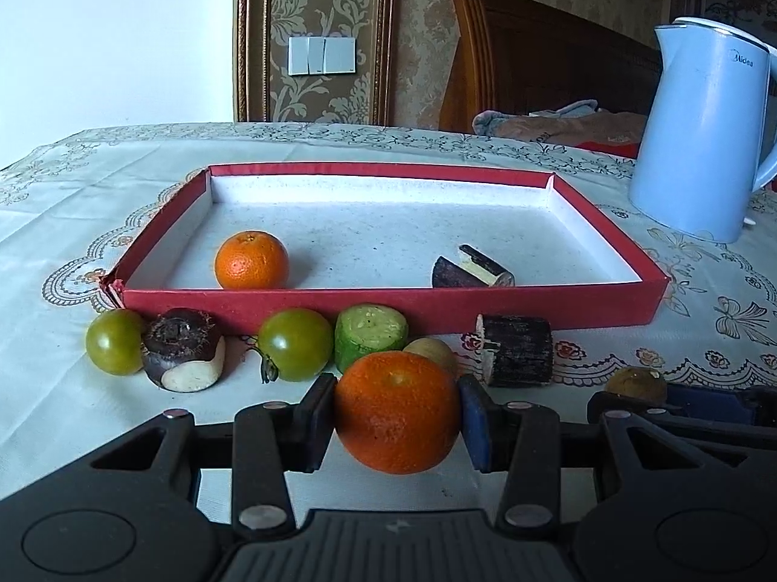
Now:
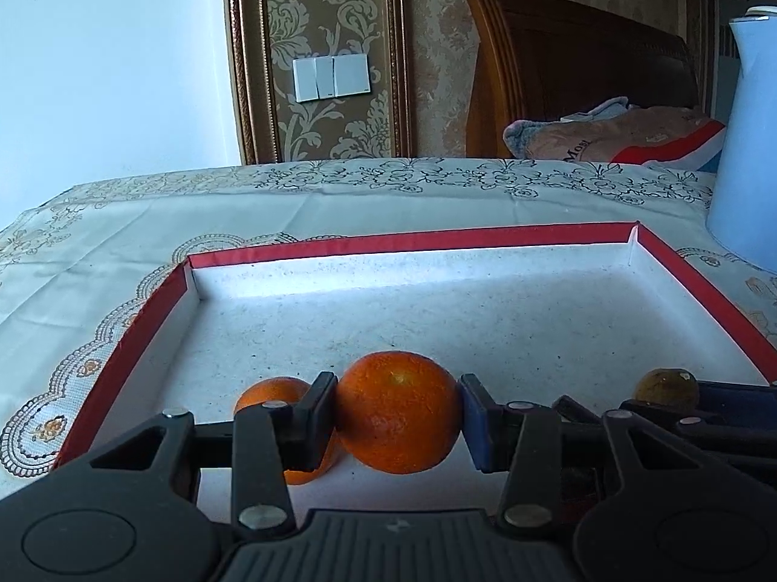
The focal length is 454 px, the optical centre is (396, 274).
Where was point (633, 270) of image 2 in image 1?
[548, 210]
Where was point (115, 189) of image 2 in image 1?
[124, 133]
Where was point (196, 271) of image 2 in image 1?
[213, 178]
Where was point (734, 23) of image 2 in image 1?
[658, 28]
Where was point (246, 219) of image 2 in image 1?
[245, 158]
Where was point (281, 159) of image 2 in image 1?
[271, 122]
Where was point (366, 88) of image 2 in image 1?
[351, 69]
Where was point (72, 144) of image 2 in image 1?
[83, 94]
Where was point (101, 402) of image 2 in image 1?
[146, 244]
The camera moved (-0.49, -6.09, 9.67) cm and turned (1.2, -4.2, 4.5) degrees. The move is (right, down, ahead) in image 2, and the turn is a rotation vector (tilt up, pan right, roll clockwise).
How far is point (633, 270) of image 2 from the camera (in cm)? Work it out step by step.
Match in image 1: (548, 210)
Lens distortion: too large to triangulate
Estimated depth ≈ 29.4 cm
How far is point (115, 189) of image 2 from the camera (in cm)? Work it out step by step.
Match in image 1: (124, 133)
Lens distortion: too large to triangulate
Estimated depth ≈ 58.0 cm
